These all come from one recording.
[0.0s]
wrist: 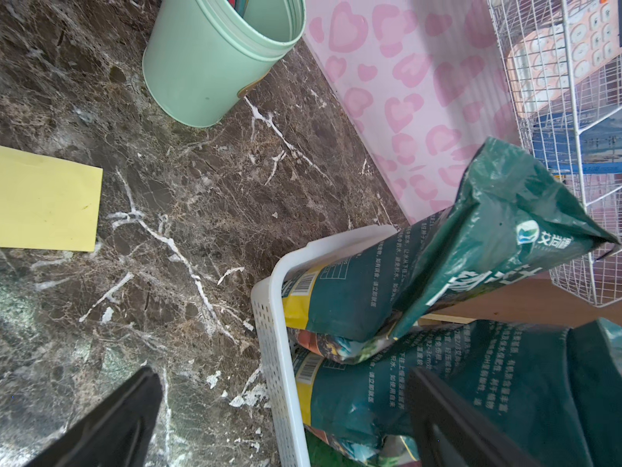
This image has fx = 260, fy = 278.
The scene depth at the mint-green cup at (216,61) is 22.0 cm.
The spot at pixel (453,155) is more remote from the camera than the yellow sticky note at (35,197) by 36.2 cm.
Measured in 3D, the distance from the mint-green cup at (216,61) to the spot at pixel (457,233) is 22.5 cm.
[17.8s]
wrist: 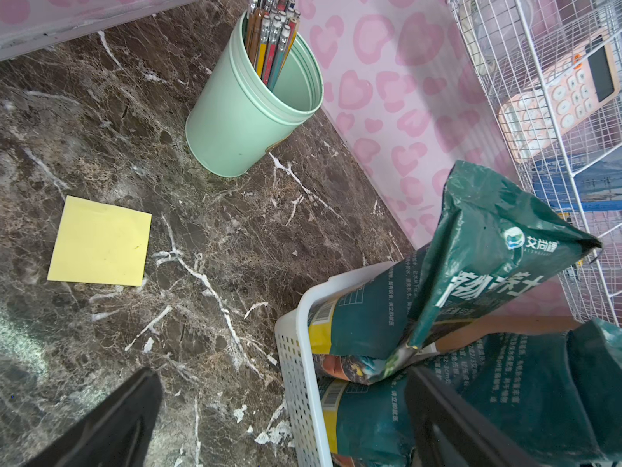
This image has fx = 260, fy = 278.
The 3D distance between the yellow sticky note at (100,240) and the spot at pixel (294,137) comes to 34.8 cm.
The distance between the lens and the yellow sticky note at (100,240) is 24.4 cm.
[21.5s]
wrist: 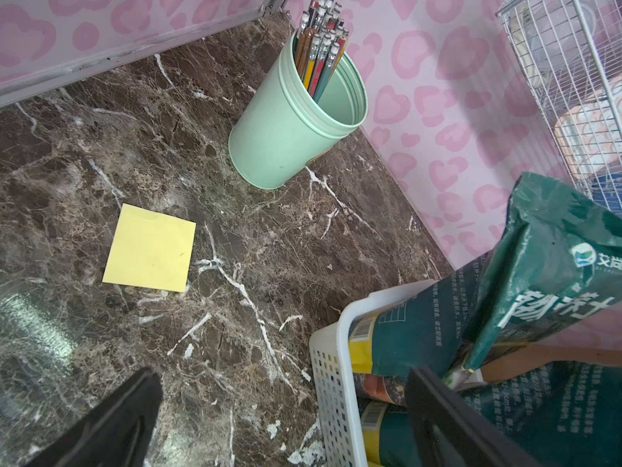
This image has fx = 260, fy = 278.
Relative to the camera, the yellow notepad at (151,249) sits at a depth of 26.1 cm.
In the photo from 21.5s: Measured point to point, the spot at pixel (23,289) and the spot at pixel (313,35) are 32.7 cm apart.
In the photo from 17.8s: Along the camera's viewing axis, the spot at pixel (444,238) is 19.8 cm out.
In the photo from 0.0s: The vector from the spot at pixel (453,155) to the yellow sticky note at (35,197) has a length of 64.5 cm.
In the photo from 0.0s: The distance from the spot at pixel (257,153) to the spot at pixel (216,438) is 34.2 cm.
